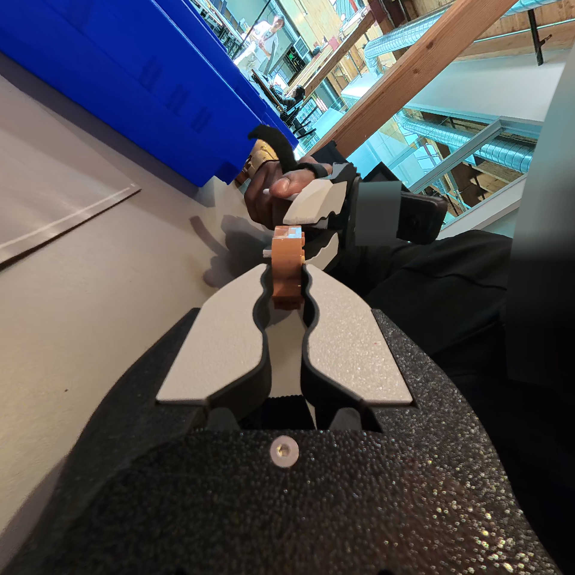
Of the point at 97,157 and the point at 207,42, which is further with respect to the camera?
the point at 207,42

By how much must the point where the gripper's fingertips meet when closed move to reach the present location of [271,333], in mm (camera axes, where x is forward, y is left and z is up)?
(91, 15, -56)

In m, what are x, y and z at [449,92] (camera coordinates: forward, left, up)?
(3.346, -2.241, 2.702)

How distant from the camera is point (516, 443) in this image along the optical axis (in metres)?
0.210

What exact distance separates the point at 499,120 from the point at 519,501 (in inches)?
136.06

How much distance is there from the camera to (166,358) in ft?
0.240

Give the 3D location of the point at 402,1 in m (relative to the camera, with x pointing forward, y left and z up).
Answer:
(3.939, -1.880, 4.662)

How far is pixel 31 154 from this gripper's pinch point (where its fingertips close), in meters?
0.172

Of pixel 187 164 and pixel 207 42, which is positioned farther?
pixel 207 42

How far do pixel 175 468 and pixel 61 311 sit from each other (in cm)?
11.5

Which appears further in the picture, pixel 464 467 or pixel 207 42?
pixel 207 42

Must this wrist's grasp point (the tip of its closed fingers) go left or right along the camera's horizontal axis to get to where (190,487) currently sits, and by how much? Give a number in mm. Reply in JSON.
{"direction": "left", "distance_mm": 17}

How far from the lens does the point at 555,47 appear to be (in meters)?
2.351

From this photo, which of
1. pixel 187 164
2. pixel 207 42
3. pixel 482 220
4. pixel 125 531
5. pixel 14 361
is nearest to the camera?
pixel 125 531

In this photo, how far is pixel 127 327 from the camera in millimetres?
136

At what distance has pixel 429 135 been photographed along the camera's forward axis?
398.0cm

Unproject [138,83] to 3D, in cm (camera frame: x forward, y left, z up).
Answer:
(19.9, 12.3, 16.8)

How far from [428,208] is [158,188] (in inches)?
9.93

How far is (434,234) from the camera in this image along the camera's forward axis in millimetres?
230

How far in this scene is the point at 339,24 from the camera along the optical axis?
461.5 centimetres

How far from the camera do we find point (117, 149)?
0.213 metres

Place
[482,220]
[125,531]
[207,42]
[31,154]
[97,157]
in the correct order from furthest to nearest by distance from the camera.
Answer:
1. [482,220]
2. [207,42]
3. [97,157]
4. [31,154]
5. [125,531]

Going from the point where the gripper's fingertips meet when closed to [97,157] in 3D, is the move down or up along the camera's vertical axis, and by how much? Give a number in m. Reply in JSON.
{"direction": "up", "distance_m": 0.091}

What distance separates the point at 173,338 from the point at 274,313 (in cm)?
18.0

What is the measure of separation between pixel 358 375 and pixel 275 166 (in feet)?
0.717

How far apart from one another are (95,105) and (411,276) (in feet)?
1.336

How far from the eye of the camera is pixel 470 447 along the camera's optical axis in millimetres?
54
